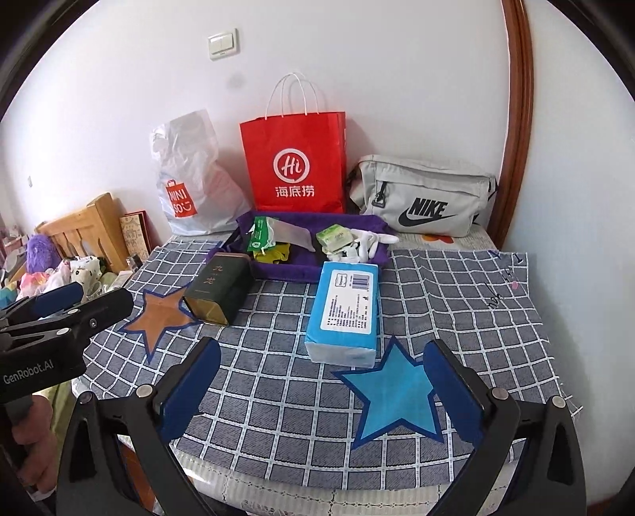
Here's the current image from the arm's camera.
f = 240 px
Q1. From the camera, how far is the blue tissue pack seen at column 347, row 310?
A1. around 32.6 centimetres

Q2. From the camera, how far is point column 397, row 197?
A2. around 52.8 centimetres

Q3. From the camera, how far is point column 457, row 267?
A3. around 46.9 centimetres

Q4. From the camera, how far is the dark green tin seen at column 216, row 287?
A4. around 36.5 centimetres

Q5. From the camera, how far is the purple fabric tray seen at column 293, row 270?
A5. around 43.6 centimetres

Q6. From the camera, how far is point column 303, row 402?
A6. around 27.9 centimetres

